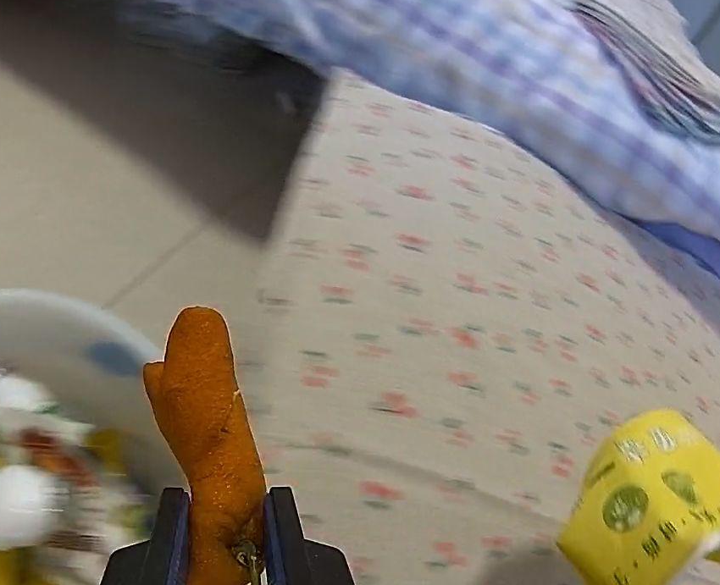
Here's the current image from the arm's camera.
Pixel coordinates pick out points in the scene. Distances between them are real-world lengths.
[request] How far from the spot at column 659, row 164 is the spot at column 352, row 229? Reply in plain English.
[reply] approx 31 centimetres
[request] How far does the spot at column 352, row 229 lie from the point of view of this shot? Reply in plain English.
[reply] Maybe 31 centimetres.
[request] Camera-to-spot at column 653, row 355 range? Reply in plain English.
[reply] I'd estimate 38 centimetres.
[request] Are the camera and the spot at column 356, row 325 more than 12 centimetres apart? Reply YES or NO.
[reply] YES
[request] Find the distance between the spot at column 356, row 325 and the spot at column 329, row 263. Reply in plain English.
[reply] About 4 centimetres, straight-line.
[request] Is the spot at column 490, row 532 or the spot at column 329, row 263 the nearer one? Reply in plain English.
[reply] Pretty sure it's the spot at column 490, row 532.
